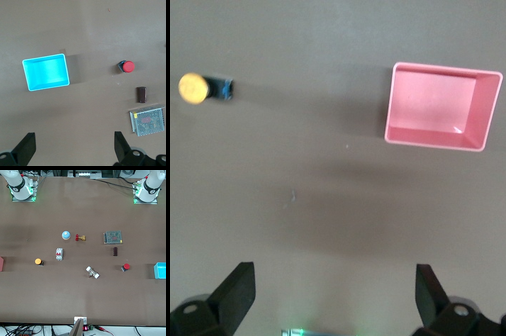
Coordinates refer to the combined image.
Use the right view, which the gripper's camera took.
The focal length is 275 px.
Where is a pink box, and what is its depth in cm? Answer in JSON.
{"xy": [444, 107], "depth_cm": 44.2}
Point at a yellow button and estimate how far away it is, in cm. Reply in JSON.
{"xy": [194, 87], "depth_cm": 37.1}
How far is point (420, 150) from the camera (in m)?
0.471
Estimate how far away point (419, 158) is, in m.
0.477
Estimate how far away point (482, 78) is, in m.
0.400
